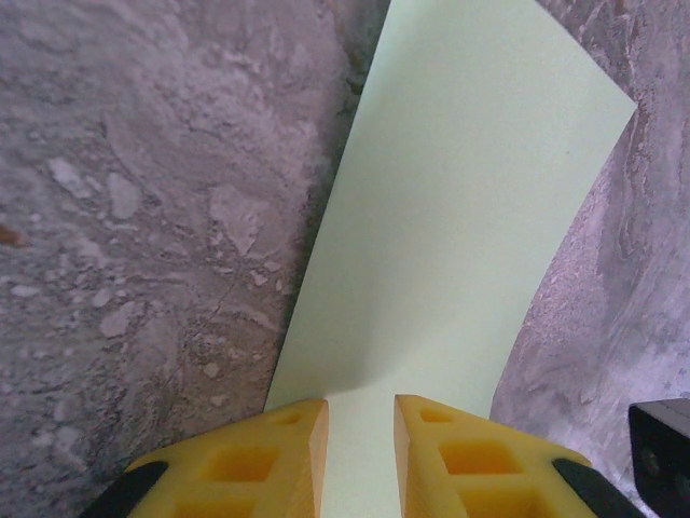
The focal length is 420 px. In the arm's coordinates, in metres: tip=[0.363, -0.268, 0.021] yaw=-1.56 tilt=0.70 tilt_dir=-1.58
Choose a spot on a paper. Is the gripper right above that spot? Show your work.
Paper: pixel (490, 123)
Spot straight below the gripper: (342, 406)
Offset right in the image ≈ 0.041 m
Offset up in the image ≈ 0.058 m
Image right, in the arm's axes = (cos(yaw), sin(yaw)) = (cos(-1.56), sin(-1.56)) = (0.011, -1.000)
Image up, in the arm's axes = (-sin(yaw), cos(yaw)) = (1.000, 0.011)
Move = offset right · image right + offset up · image up = 0.041 · (0.011, -1.000) + 0.058 · (1.000, 0.011) = (0.058, -0.040) m
New position = tip + move = (0.363, -0.268) + (0.058, -0.040) = (0.421, -0.308) m
Length of the move = √(0.058² + (-0.040)²) = 0.070 m
Lined up (within 0.02 m)? 0.070 ≥ 0.02, so no
